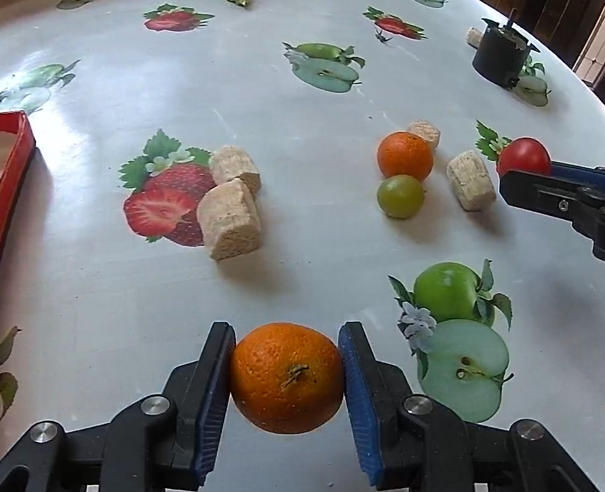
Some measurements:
- Order the surface at (347, 44) and the table at (304, 125) by distance to the camera: which is closest?
= table at (304, 125)
- Given the surface at (311, 139) and the surface at (357, 242), return the one farther from the camera.
= surface at (311, 139)
- Between the surface at (28, 296) and the surface at (566, 43), which is nearer the lens?
= surface at (28, 296)
